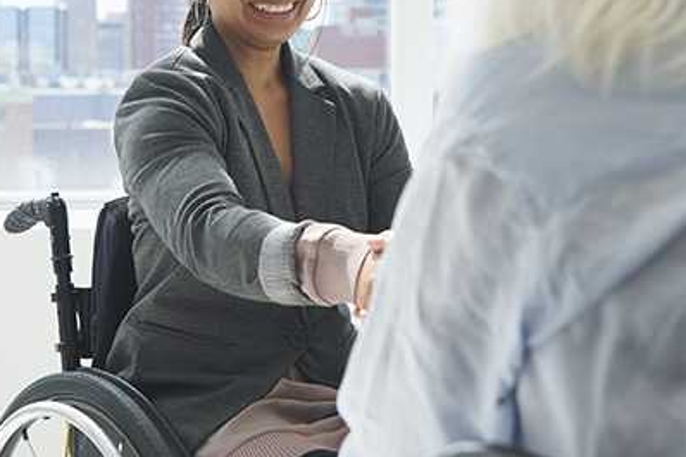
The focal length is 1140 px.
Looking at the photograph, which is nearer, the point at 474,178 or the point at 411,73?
the point at 474,178

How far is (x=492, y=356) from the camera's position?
2.20 ft

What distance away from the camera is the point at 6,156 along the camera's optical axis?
2527 mm

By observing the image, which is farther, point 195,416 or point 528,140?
point 195,416

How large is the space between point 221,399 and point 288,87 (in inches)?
18.5

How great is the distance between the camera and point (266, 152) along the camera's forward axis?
4.92 ft

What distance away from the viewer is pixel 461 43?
2.56 ft

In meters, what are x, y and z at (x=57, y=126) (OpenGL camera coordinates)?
(-0.65, 0.23, -2.54)

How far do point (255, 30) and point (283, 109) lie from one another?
0.39 ft

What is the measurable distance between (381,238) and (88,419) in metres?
0.47

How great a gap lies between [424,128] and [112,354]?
1.38 metres

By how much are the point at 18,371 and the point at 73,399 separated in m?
1.02

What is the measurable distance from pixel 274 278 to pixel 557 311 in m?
0.50

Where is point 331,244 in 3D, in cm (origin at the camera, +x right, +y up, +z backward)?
(-1, -2, -110)

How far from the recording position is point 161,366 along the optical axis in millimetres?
1442

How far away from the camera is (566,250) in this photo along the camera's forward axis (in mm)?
631

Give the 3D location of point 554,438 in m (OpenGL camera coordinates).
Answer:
(0.12, -0.12, -0.66)

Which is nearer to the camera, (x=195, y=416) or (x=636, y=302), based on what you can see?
(x=636, y=302)

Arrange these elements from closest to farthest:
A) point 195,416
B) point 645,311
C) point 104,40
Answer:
point 645,311 → point 195,416 → point 104,40

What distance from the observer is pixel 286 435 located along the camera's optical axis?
1365 millimetres

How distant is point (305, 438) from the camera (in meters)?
1.36

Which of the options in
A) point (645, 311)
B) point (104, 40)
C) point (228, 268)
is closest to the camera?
point (645, 311)

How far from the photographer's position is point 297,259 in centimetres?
111
